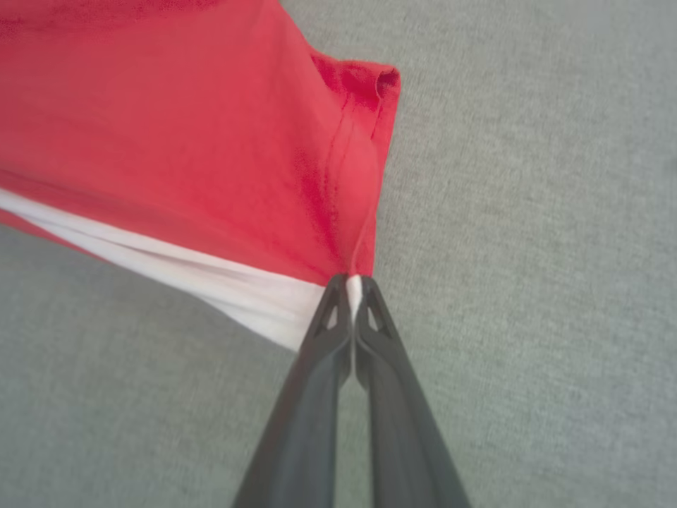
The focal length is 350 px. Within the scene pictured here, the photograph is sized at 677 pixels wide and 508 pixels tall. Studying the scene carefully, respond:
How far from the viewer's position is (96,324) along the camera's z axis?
0.507 feet

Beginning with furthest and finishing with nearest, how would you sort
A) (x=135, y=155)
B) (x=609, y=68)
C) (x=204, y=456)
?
(x=609, y=68) → (x=135, y=155) → (x=204, y=456)

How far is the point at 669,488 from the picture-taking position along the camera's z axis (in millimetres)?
125

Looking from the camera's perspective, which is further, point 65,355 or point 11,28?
point 11,28

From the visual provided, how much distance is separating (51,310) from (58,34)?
15.9 cm

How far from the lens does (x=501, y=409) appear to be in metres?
0.135

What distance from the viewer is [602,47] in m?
0.195

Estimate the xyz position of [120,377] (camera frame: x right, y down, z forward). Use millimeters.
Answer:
(-93, 53, 149)

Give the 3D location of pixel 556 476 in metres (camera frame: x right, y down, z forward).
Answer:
(0.082, 0.083, 0.128)

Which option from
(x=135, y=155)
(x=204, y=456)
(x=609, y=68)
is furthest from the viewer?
(x=609, y=68)

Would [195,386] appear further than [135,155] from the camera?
No

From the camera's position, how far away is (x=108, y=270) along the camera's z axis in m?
0.160

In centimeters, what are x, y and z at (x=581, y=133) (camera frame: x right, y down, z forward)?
(12.3, -6.1, 17.3)

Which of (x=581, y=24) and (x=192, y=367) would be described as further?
(x=581, y=24)

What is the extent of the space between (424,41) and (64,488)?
0.279 metres

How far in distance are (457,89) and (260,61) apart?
0.105m

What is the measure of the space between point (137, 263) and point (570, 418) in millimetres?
189

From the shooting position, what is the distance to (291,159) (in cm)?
16.0

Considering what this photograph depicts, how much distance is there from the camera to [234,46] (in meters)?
0.188

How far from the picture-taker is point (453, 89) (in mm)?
184

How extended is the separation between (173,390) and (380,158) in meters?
0.138

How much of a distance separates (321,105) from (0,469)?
21.7 cm

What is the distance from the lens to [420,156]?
0.560ft
